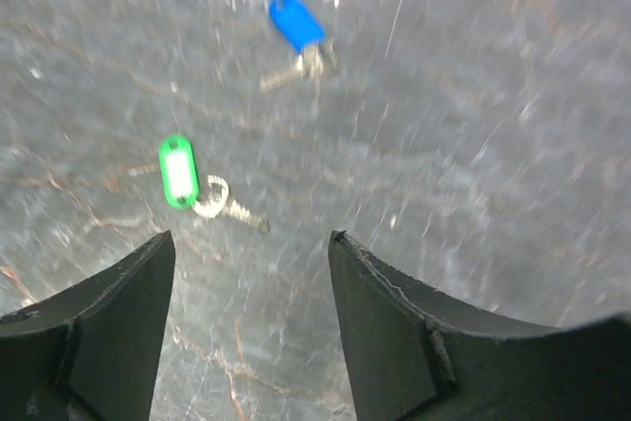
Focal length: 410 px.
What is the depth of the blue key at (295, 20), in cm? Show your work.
Physical size ≈ 2.3 cm
Edges: (281, 32), (308, 11)
Size in pixels = √((308 - 281)² + (32 - 11)²) = 34 px
Depth = focal length · physical size / size in pixels = 410 · 2.3 / 34 = 27.7 cm
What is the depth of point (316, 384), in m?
0.232
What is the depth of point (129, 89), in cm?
28.5
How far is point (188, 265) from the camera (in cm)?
25.4
